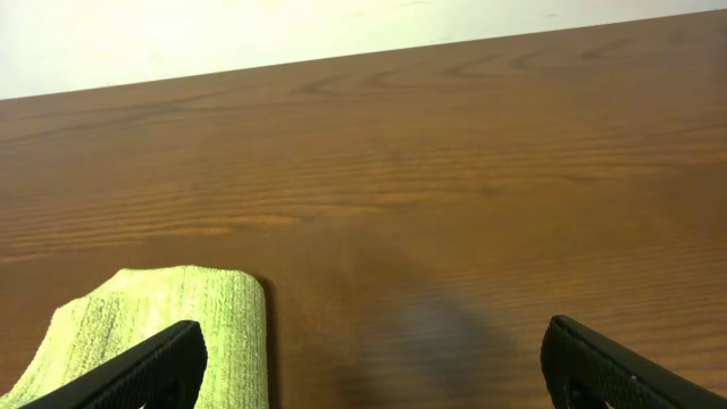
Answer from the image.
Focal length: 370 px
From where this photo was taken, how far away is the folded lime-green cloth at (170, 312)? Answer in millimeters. 223
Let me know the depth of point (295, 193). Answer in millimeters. 351
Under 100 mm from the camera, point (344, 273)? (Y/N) N
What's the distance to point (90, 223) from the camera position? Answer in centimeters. 34.5
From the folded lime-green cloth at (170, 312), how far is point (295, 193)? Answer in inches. 6.2
